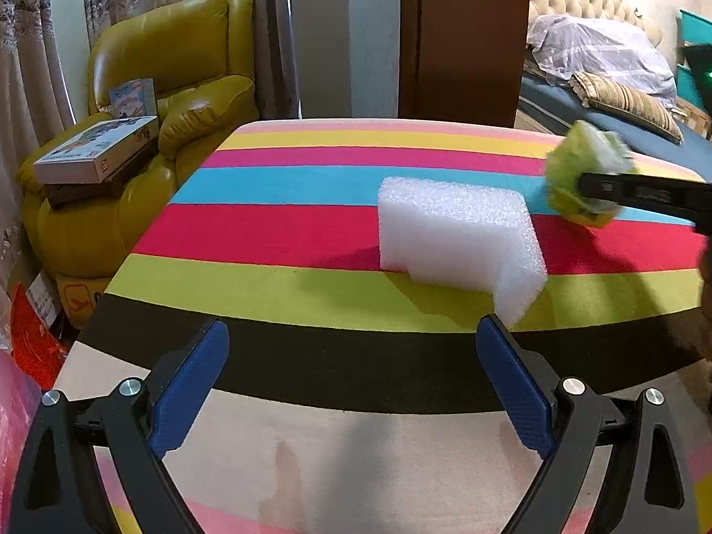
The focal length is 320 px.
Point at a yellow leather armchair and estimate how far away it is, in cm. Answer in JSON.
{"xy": [194, 46], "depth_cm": 100.8}
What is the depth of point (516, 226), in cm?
14.5
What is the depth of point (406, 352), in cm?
15.4
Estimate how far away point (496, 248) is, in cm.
14.9
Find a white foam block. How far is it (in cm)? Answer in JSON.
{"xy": [463, 236], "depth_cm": 15.4}
